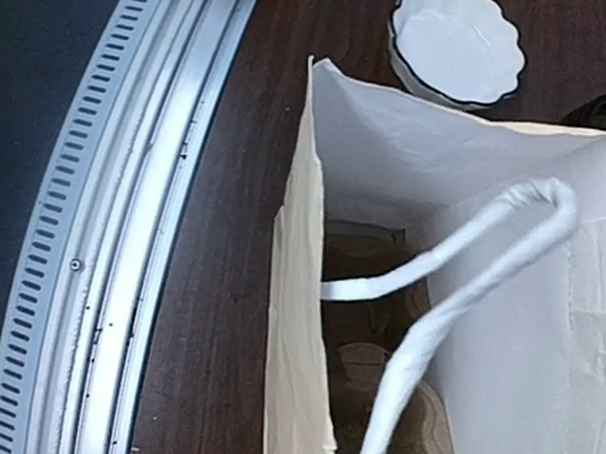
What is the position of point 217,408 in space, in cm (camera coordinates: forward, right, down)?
(36.9, -7.1, 14.5)

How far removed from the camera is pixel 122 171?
1.278 ft

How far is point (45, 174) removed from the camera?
1.242 feet

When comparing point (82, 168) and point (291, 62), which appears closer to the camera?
point (82, 168)

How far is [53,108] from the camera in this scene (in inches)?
15.30

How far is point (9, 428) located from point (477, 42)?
0.560 metres

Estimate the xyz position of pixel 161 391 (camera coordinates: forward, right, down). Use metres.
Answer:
(0.365, -0.116, 0.131)

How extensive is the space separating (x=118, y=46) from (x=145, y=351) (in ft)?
0.882

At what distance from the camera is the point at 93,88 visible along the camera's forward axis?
1.302 ft

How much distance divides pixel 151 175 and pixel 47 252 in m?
0.110

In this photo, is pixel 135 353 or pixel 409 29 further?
pixel 409 29

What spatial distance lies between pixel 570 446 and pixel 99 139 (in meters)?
0.400

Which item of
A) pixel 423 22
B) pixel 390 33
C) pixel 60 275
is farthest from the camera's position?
pixel 423 22

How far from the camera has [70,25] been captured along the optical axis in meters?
0.403

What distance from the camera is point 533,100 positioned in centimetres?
45.8

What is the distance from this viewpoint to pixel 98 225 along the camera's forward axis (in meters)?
0.379

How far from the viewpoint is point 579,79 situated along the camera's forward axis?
475 millimetres

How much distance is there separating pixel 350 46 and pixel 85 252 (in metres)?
0.301

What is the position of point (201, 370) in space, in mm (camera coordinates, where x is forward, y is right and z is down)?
(373, -83, 114)

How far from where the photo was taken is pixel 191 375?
371 mm

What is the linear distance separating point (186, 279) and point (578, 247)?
291mm

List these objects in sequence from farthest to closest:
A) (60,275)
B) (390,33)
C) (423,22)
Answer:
(423,22) → (390,33) → (60,275)

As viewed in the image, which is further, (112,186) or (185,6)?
(185,6)
